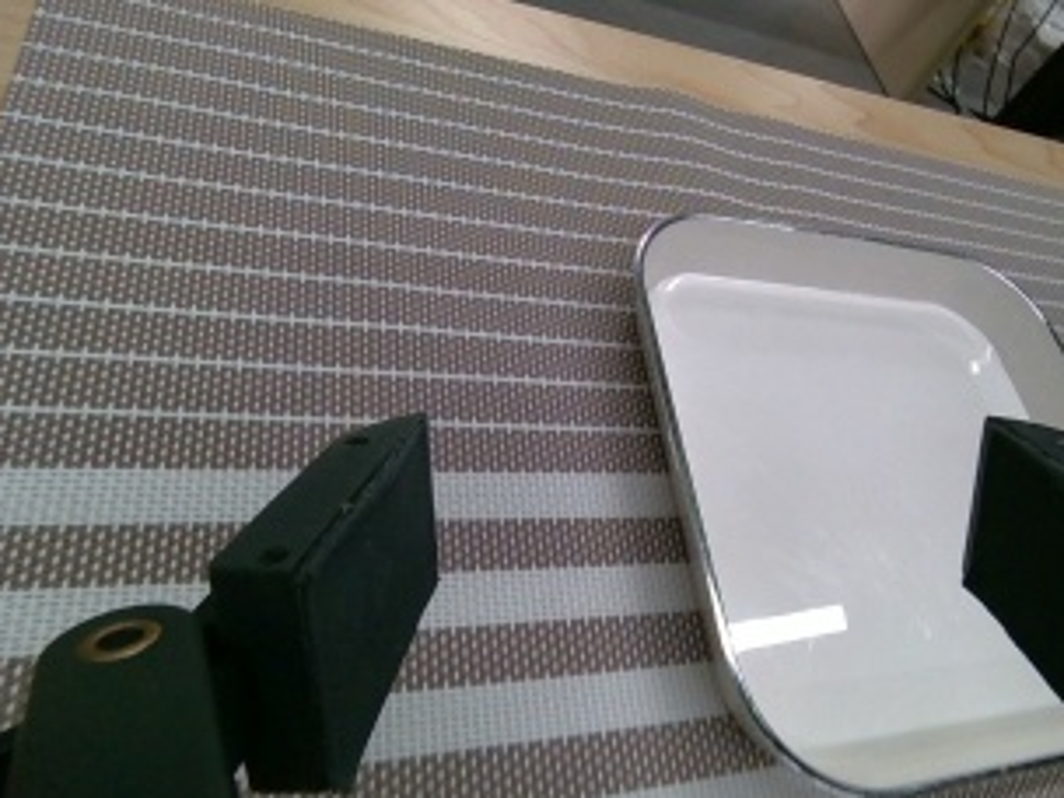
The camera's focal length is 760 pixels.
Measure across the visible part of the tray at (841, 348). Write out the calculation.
Actual size ≈ 15.1 cm
Edges: (843, 240), (959, 774)
Apparent size = sqrt((959 - 843)^2 + (774 - 240)^2) = 546 px
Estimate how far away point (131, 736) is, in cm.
5.2
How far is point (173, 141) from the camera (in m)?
0.18
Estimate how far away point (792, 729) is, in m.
0.17
